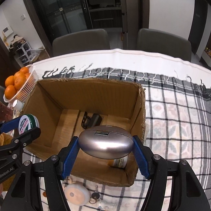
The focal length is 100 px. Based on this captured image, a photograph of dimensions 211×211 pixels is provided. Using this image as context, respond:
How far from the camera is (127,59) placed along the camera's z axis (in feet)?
1.370

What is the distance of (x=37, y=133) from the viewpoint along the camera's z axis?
0.404 feet

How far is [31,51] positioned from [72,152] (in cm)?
187.4

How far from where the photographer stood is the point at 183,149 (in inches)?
8.14

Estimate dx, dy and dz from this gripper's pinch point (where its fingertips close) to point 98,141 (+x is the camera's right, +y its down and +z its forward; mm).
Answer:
(-7, -10, -35)

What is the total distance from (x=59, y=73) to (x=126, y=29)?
132.0 centimetres

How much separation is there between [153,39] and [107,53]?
0.281 m

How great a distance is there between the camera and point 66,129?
0.898 feet

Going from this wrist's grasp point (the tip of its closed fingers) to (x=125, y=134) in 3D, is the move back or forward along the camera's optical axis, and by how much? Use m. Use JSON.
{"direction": "back", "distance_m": 0.026}

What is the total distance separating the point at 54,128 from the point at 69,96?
0.405ft

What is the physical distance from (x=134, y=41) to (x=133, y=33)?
0.163m

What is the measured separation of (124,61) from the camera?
1.346 feet

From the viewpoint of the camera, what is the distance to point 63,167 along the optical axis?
2.42 inches

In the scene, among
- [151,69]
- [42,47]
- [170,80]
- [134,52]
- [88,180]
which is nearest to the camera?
[88,180]

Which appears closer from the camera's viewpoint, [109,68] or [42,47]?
[109,68]

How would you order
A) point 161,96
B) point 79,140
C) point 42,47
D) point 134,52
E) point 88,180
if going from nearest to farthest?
point 79,140, point 88,180, point 161,96, point 134,52, point 42,47

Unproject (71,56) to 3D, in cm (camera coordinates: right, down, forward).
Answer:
(-19.4, -28.5, 50.2)

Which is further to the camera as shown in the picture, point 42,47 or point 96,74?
point 42,47

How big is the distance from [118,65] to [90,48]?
235 mm

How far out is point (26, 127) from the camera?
120 mm

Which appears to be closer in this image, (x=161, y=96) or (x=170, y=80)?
(x=161, y=96)

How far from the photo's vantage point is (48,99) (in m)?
0.239

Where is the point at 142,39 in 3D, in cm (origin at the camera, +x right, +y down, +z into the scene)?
(20.6, -37.1, 43.8)

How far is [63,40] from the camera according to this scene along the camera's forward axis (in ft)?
1.574

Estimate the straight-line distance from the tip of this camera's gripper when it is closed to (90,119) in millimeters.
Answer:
140

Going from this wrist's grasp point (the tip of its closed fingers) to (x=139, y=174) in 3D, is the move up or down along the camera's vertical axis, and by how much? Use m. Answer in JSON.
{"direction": "down", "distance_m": 0.130}

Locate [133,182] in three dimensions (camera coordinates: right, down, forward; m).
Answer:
(0.033, 0.088, 0.086)
